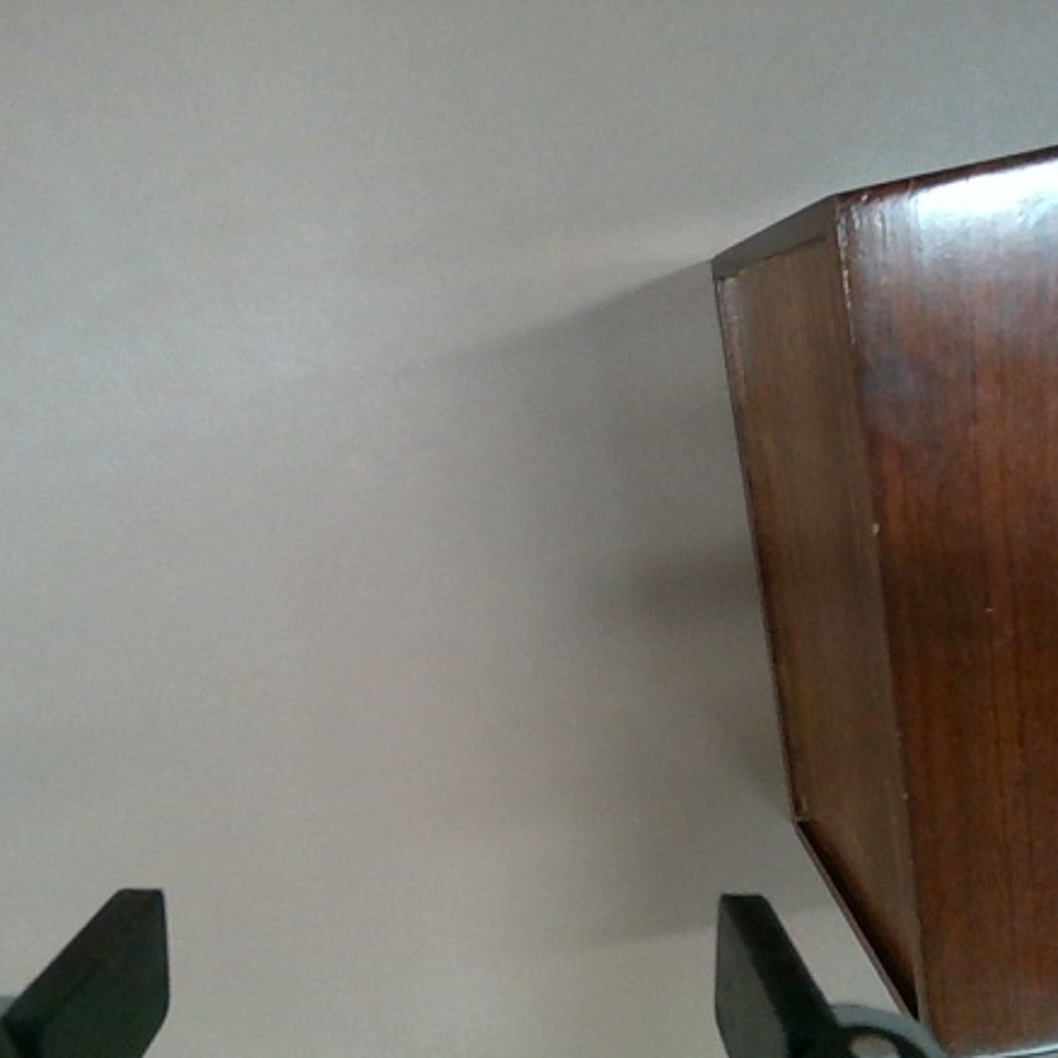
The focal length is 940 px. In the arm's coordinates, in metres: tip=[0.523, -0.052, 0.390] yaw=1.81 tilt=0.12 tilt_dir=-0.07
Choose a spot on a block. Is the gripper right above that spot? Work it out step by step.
Block: at (1001, 363)
Going straight down, the gripper lands at: (506, 560)
Offset right in the image ≈ 0.176 m
Offset up in the image ≈ 0.102 m
Image right, in the arm's axes = (cos(yaw), sin(yaw)) = (cos(1.81), sin(1.81)) = (-0.237, 0.972)
Image up, in the arm's axes = (-sin(yaw), cos(yaw)) = (-0.972, -0.237)
Move = offset right × image right + offset up × image up = 0.176 × (-0.237, 0.972) + 0.102 × (-0.972, -0.237) = (-0.141, 0.147) m
Target = tip + move = (0.523, -0.052) + (-0.141, 0.147) = (0.382, 0.095) m
Distance to move = √((-0.141)² + 0.147²) = 0.204 m
Lined up (within 0.02 m)? 0.204 ≥ 0.02, so no
